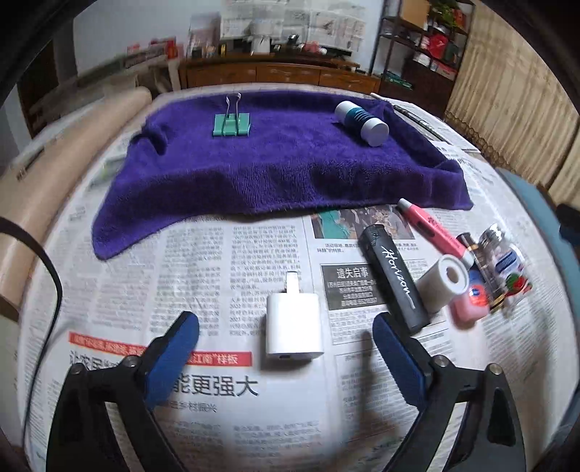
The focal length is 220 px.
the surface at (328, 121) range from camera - 27 cm.
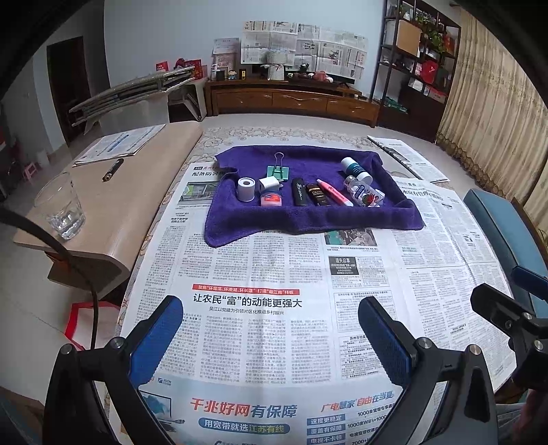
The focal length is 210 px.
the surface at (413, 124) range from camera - 189 cm.
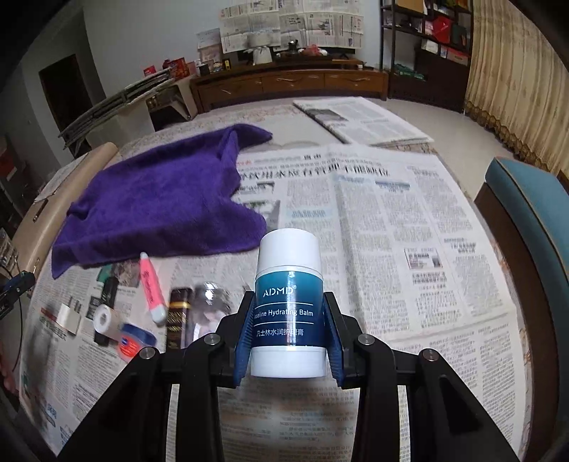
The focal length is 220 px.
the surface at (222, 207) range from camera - 19 cm.
